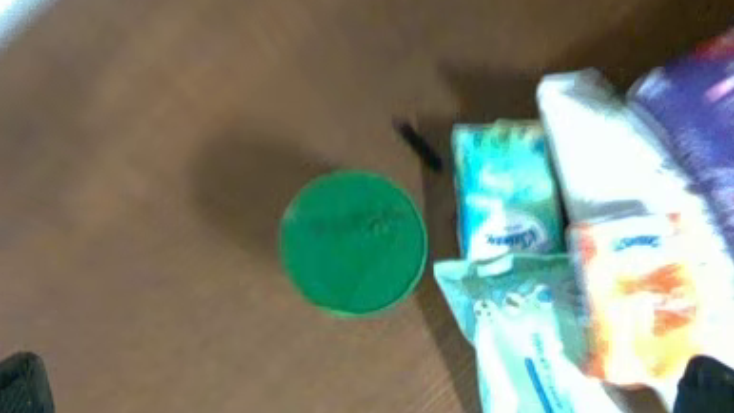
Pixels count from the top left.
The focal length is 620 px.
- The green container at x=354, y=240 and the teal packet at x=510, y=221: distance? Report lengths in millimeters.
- Best guess: 94 millimeters.
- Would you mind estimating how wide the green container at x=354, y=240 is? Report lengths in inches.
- I'd put it at 2.5 inches.
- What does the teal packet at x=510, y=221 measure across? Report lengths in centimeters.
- Maybe 5.0 centimeters.
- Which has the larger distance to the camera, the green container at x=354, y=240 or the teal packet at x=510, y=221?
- The teal packet lies farther out.
